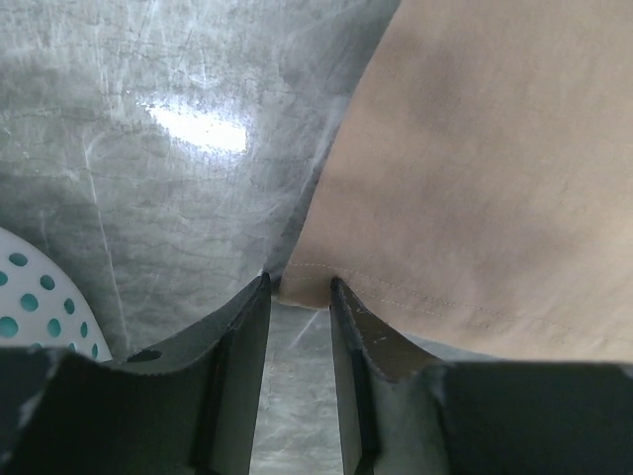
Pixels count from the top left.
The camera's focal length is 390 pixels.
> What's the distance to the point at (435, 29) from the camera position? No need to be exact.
11 cm.
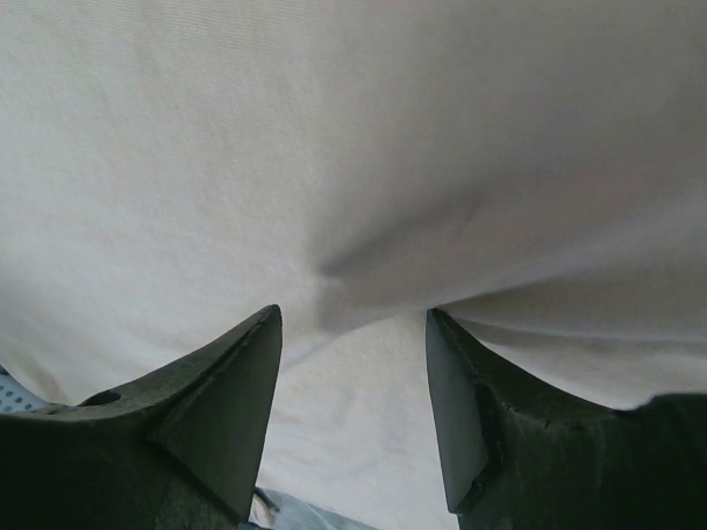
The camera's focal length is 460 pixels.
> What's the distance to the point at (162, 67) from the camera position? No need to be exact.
13 cm.
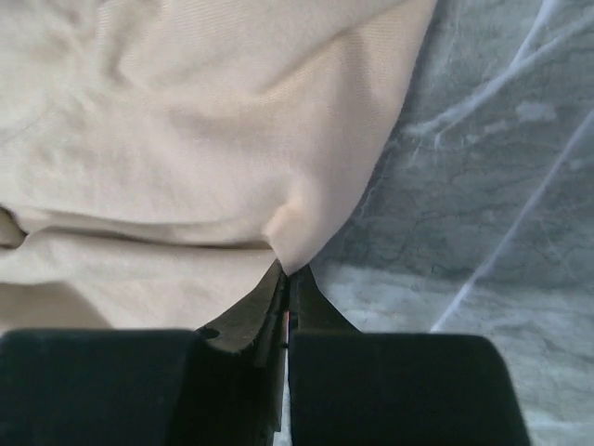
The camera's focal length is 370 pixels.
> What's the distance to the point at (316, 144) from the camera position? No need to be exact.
11 cm.
